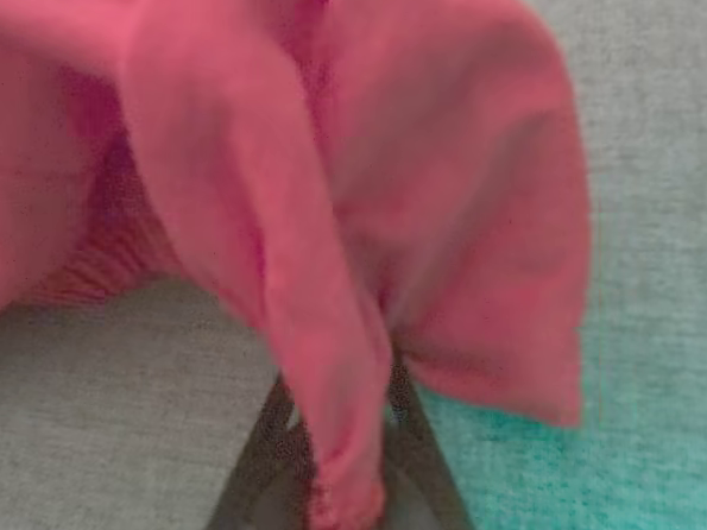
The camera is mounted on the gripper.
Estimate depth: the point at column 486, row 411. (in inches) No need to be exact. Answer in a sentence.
In this image, the depth of the point at column 486, row 411 is roughly 4 inches.
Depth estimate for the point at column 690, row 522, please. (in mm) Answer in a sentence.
Looking through the camera, the point at column 690, row 522 is about 81 millimetres away.
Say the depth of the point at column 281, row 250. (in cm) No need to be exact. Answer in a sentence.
The estimated depth of the point at column 281, row 250 from the camera is 6 centimetres.
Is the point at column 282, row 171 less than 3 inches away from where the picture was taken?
yes
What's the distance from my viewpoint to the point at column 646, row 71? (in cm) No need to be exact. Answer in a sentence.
In this image, the depth of the point at column 646, row 71 is roughly 12 centimetres.
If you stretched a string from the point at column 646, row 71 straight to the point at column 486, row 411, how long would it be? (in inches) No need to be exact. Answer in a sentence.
From the point at column 646, row 71 to the point at column 486, row 411 it is 3 inches.
